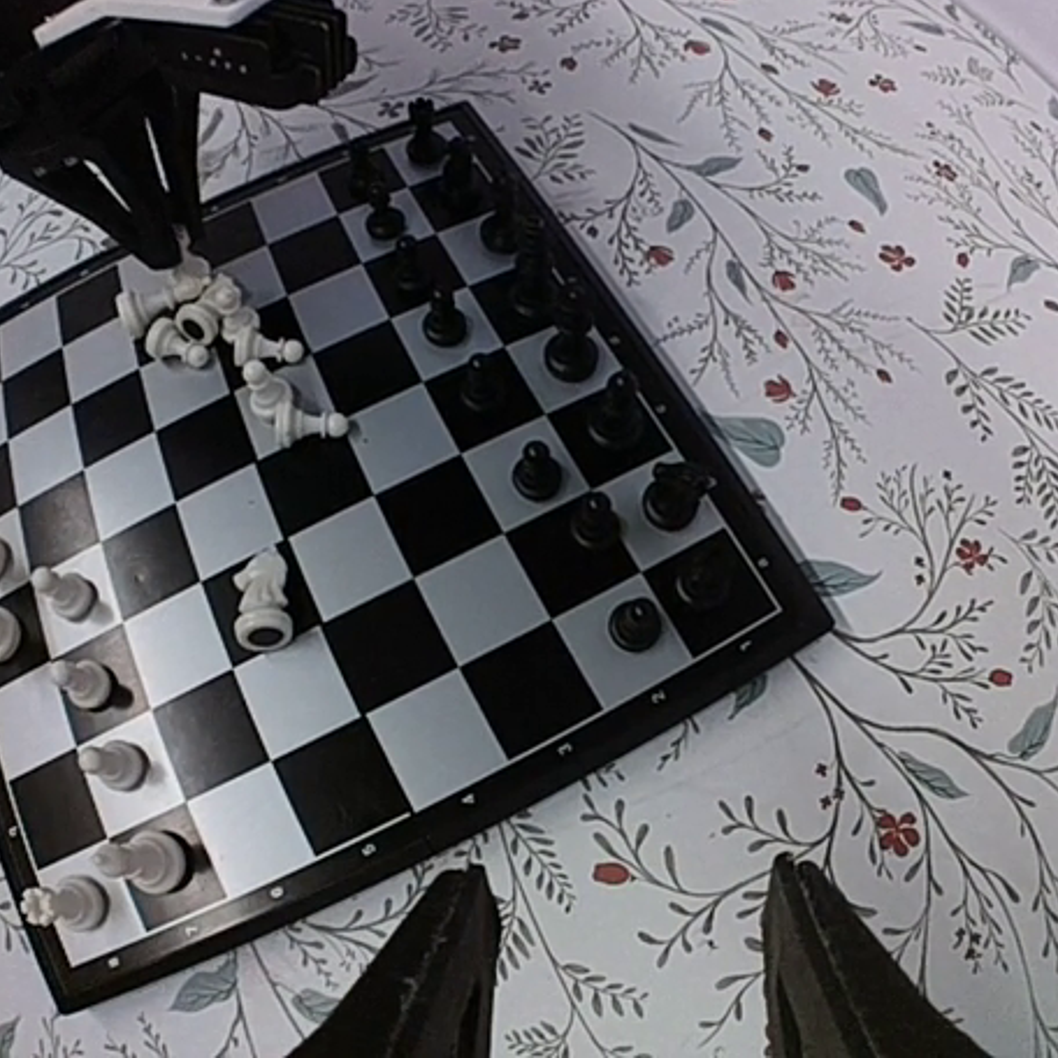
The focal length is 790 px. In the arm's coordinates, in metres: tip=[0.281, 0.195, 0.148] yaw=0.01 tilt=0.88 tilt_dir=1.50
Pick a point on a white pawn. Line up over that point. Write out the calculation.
White pawn: pixel (68, 595)
Going straight down, the gripper lands at: (584, 865)
Gap right in the image ≈ -0.169 m
Gap up in the image ≈ 0.073 m
Image right, in the arm's axes = (cos(yaw), sin(yaw)) = (cos(0.01), sin(0.01)) = (1.000, 0.010)
Image up, in the arm's axes = (-sin(yaw), cos(yaw)) = (-0.010, 1.000)
Move = gap right × image right + gap up × image up = -0.169 × (1.000, 0.010) + 0.073 × (-0.010, 1.000) = (-0.170, 0.071) m
Target = tip + move = (0.281, 0.195) + (-0.170, 0.071) = (0.111, 0.266) m
Length of the move = √((-0.170)² + 0.071²) = 0.184 m
Lined up to begin with (within 0.02 m)? 0.184 ≥ 0.02, so no
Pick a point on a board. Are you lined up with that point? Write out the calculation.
Board: pixel (451, 685)
Going straight down, the gripper lands at: (584, 865)
Gap right in the image ≈ -0.038 m
Gap up in the image ≈ 0.053 m
Image right, in the arm's axes = (cos(yaw), sin(yaw)) = (cos(0.01), sin(0.01)) = (1.000, 0.010)
Image up, in the arm's axes = (-sin(yaw), cos(yaw)) = (-0.010, 1.000)
Move = gap right × image right + gap up × image up = -0.038 × (1.000, 0.010) + 0.053 × (-0.010, 1.000) = (-0.039, 0.053) m
Target = tip + move = (0.281, 0.195) + (-0.039, 0.053) = (0.242, 0.248) m
Length of the move = √((-0.039)² + 0.053²) = 0.066 m
Lined up (within 0.02 m)? 0.066 ≥ 0.02, so no
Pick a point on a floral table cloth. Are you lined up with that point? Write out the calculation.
Floral table cloth: pixel (1054, 467)
Going straight down, the gripper lands at: (584, 865)
Gap right in the image ≈ 0.194 m
Gap up in the image ≈ 0.138 m
Image right, in the arm's axes = (cos(yaw), sin(yaw)) = (cos(0.01), sin(0.01)) = (1.000, 0.010)
Image up, in the arm's axes = (-sin(yaw), cos(yaw)) = (-0.010, 1.000)
Move = gap right × image right + gap up × image up = 0.194 × (1.000, 0.010) + 0.138 × (-0.010, 1.000) = (0.193, 0.140) m
Target = tip + move = (0.281, 0.195) + (0.193, 0.140) = (0.474, 0.335) m
Length of the move = √(0.193² + 0.140²) = 0.238 m
Lined up (within 0.02 m)? 0.238 ≥ 0.02, so no
